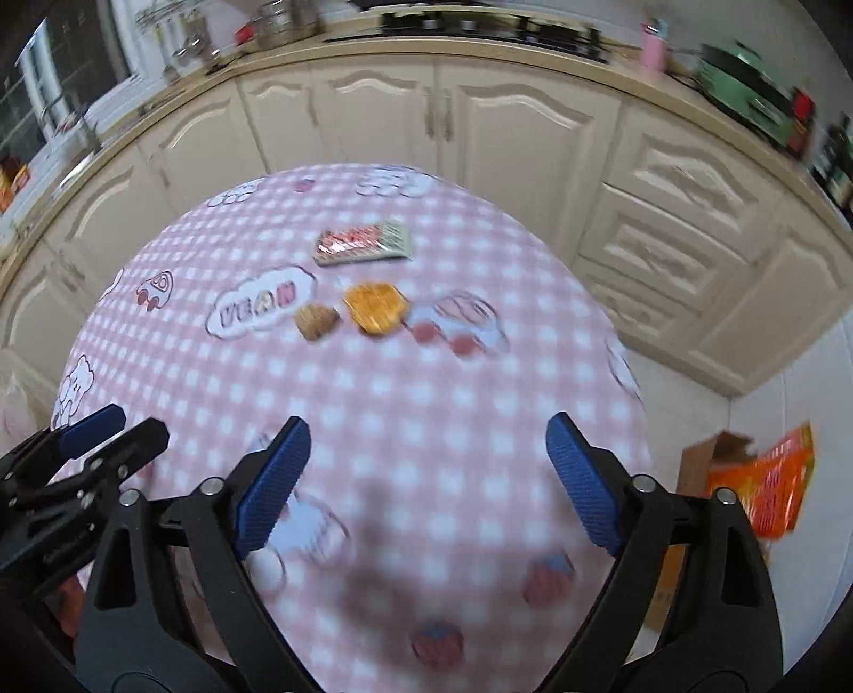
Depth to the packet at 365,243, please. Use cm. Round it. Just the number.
24
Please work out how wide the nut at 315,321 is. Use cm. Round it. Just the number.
3
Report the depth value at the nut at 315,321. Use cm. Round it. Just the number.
22
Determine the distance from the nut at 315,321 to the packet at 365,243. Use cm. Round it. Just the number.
7
